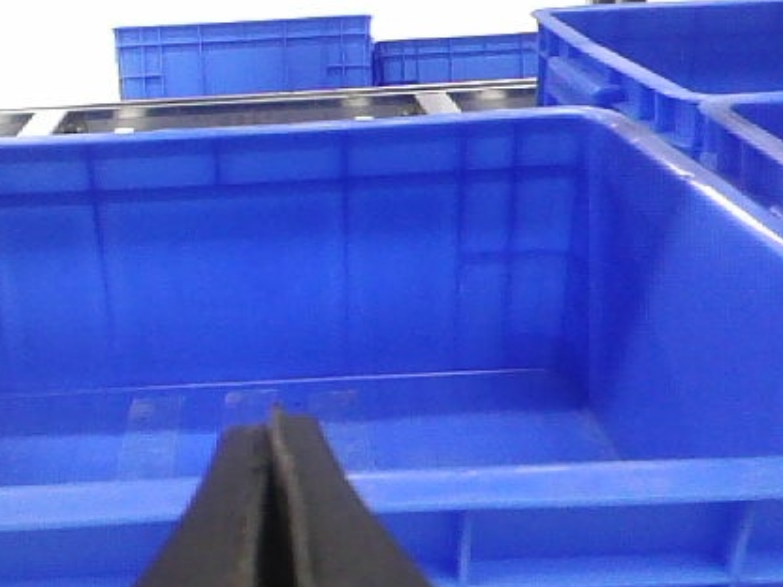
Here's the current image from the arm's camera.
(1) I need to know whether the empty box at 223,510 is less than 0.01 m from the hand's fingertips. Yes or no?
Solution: no
